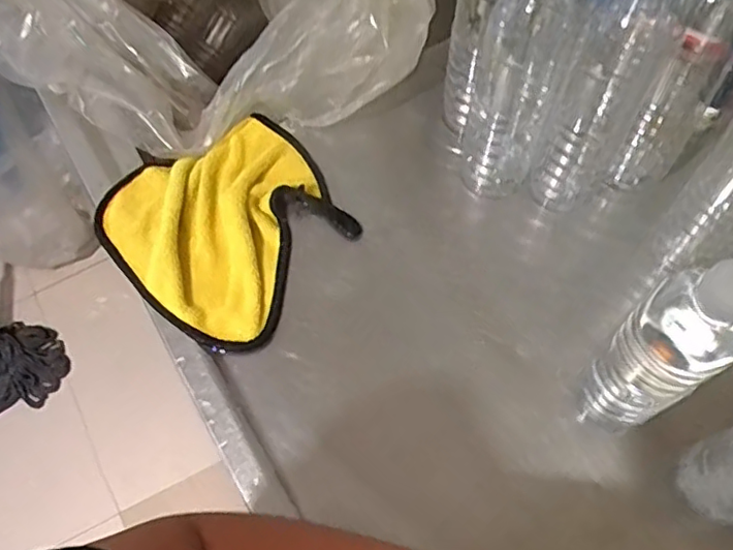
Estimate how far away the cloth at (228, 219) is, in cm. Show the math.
Edge pixels: (144, 299), (315, 163)
Actual size ≈ 20.0 cm
Size in pixels = √((315 - 144)² + (299 - 163)²) = 218 px
Focal length ≈ 630 px
Depth = focal length · actual size / size in pixels = 630 · 20.0 / 218 = 57.8 cm
